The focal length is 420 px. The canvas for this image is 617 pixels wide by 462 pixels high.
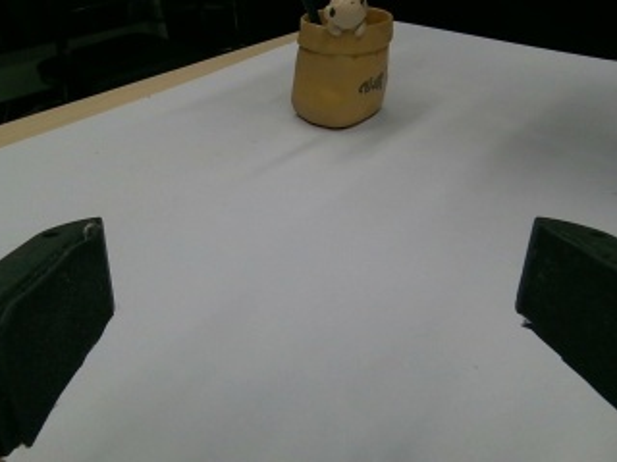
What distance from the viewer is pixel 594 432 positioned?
0.534 feet

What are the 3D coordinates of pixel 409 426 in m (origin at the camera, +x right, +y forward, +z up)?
(0.039, 0.162, -0.075)

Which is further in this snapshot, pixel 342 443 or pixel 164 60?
pixel 164 60

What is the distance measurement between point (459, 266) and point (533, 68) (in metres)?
0.344

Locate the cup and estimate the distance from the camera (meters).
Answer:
(342, 68), 0.320 meters

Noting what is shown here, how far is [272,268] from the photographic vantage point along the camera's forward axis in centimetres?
22.6

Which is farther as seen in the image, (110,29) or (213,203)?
(110,29)

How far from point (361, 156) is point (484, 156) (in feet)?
0.302

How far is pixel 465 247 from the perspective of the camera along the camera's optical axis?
24.2cm

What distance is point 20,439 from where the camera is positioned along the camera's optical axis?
62 millimetres

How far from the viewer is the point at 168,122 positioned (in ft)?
1.189

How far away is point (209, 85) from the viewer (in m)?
0.427

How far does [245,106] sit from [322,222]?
184mm

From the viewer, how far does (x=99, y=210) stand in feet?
0.868

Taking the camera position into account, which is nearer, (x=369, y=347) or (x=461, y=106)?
(x=369, y=347)

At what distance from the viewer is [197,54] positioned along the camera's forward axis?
1161 mm

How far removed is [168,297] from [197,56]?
1.094m

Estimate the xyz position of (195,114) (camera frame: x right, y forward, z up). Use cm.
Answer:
(-10.2, 37.4, 10.6)
